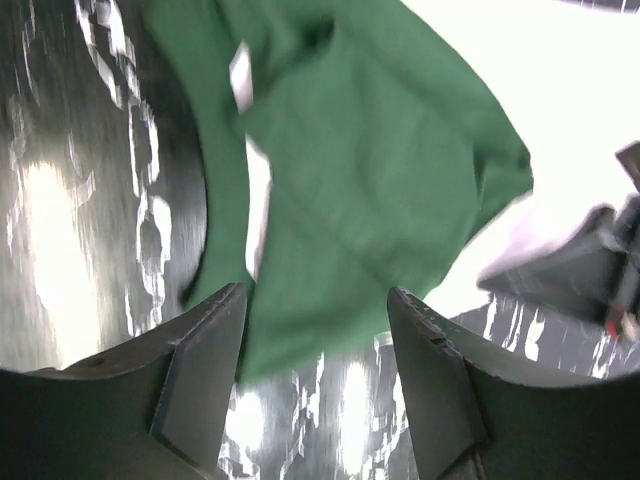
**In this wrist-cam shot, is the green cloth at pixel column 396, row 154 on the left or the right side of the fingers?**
right

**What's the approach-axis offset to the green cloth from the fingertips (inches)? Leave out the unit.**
4.8

